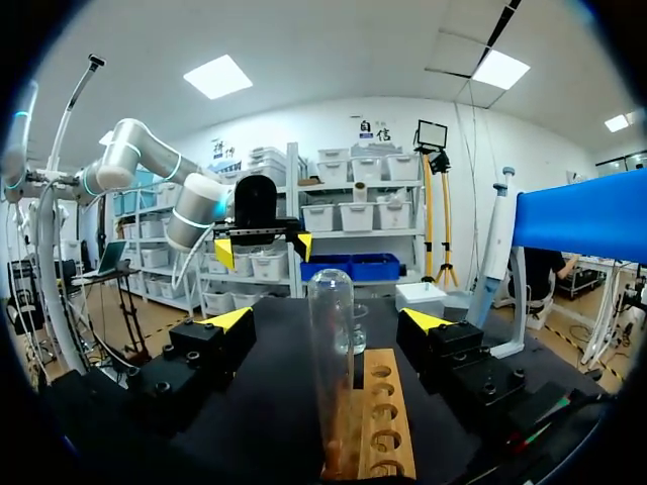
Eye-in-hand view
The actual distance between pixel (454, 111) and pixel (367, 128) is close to 1.3 meters.
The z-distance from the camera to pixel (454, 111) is 2.1 meters.
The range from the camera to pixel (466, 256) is 2.1 meters.
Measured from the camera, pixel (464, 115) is 2.1 meters away.
